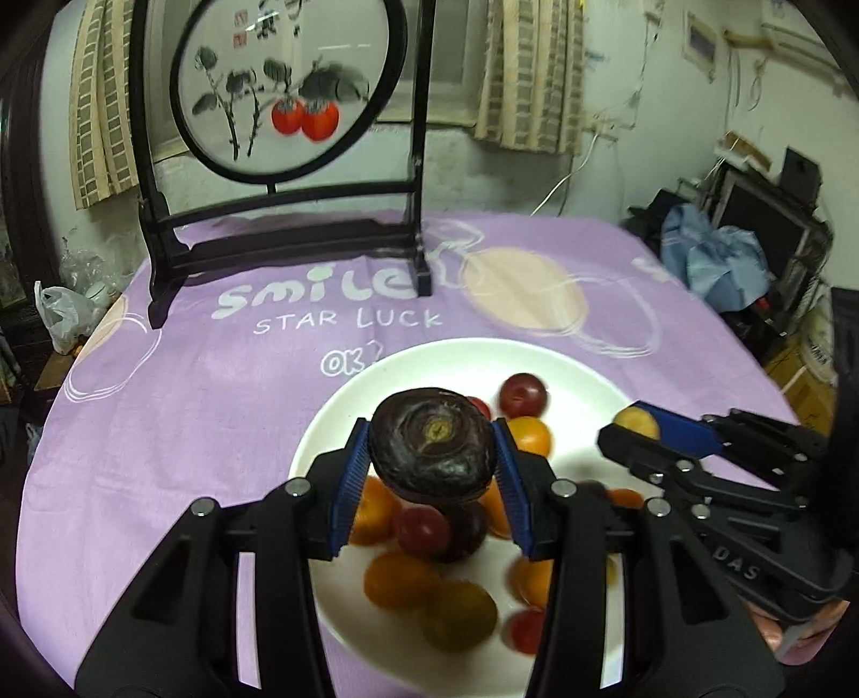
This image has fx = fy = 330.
With a gradient filter shading the upper part of the frame, which of the dark purple wrinkled fruit at pixel [432, 448] or the round painted screen receives heavier shading?

the round painted screen

Of the right or left border of the picture, which does the purple cloth at pixel [188, 403] sit away from?

right

If the camera were focused on the dark purple wrinkled fruit at pixel [432, 448], would switching to the round painted screen mean focusing nearer?

no

Would turning the camera right swing it away from or toward the round painted screen?

away from

Which side edge of the image is the dark purple wrinkled fruit at pixel [432, 448] not nearer to than the round painted screen, right or left?

left

